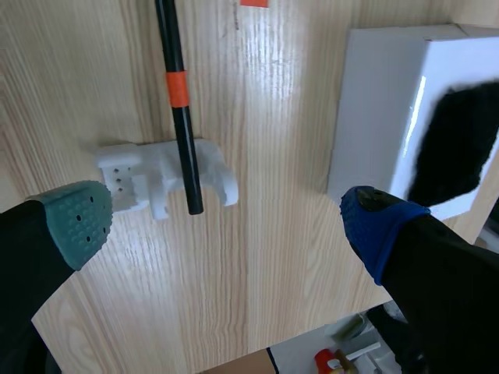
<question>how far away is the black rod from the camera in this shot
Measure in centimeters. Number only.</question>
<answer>20.9</answer>
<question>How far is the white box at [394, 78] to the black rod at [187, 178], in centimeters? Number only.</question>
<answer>15.2</answer>
